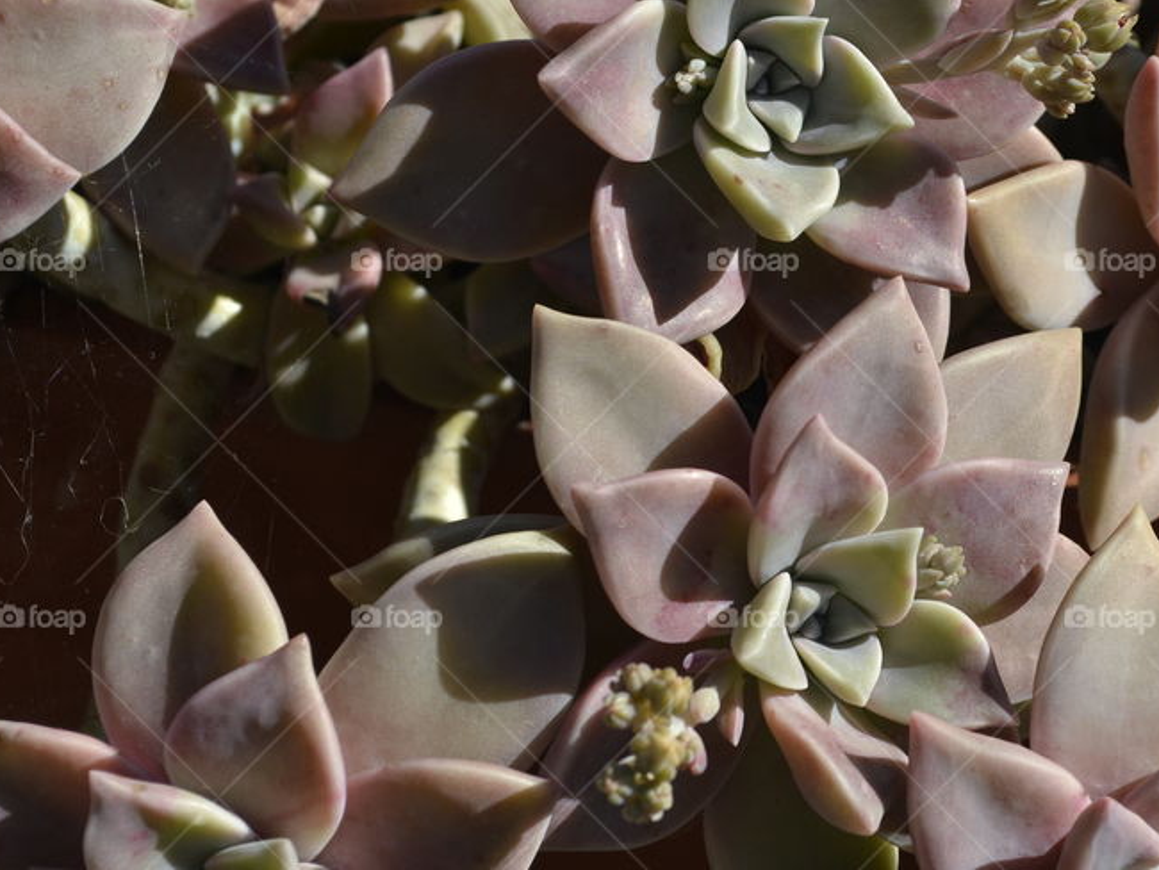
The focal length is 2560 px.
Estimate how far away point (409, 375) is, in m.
0.435
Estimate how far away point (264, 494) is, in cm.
43.2
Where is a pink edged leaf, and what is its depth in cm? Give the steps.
Position in the image: (1124, 665)
Edges: (1102, 790), (1145, 516)
Size in the image = √((1145 − 1102)² + (790 − 516)²) = 277 px
Physical size ≈ 3.9 cm
Depth = focal length × physical size / size in the image = 2560 × 3.9 / 277 = 36.0 cm
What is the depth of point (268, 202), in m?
0.424
